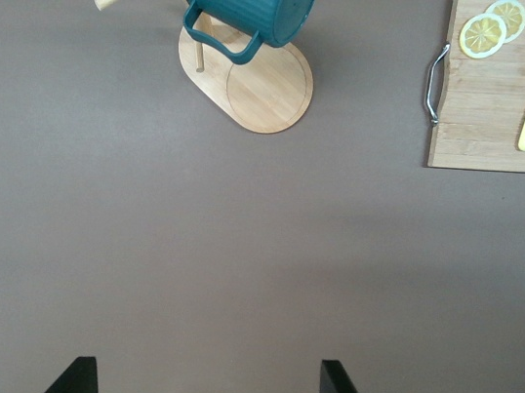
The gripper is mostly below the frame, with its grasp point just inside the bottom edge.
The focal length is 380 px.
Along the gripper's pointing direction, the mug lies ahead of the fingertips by seventeen centimetres.
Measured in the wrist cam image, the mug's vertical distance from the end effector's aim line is twenty-three centimetres up.
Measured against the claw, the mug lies right.
